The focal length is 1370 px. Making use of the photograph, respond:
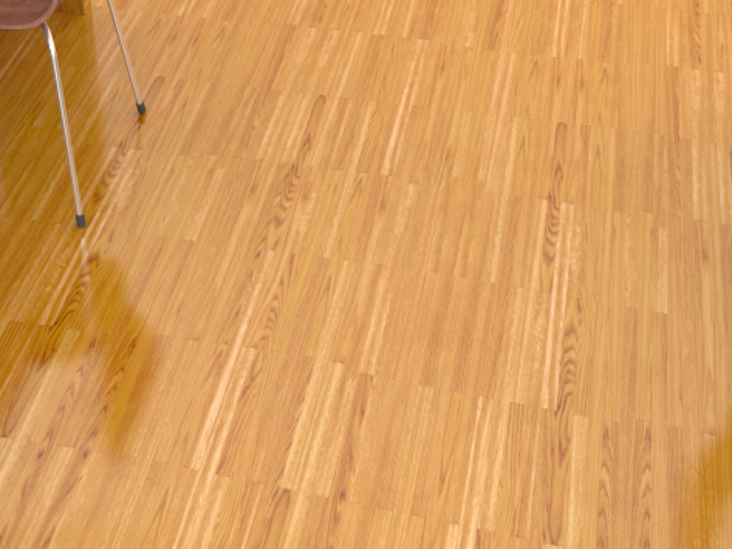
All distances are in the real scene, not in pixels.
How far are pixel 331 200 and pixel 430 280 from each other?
1.01 feet

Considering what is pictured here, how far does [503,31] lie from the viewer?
3.26 meters

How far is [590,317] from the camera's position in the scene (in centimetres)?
246

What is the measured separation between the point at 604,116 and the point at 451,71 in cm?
36

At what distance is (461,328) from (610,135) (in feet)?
2.37

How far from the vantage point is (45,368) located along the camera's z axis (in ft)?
7.59

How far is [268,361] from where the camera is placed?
2346 millimetres

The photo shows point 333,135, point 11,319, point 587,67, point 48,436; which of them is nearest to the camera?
point 48,436

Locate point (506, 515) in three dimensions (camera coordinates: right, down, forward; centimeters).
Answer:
(22, 37, 209)

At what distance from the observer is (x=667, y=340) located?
242 cm

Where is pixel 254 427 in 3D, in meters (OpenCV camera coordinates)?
(-0.18, 0.25, 2.22)

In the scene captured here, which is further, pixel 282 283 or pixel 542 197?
pixel 542 197

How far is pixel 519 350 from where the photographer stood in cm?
239

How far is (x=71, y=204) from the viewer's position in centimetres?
268

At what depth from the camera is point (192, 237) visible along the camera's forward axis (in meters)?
2.61

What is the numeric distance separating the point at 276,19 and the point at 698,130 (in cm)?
102

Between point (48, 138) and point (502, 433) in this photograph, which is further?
point (48, 138)

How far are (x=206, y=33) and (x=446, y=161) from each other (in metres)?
0.73

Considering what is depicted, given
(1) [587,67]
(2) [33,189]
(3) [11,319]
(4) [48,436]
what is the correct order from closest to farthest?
(4) [48,436] < (3) [11,319] < (2) [33,189] < (1) [587,67]

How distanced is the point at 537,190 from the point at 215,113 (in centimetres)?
71

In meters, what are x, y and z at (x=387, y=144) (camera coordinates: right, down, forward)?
(0.04, -0.27, 2.87)

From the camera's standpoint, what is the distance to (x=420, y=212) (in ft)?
8.83
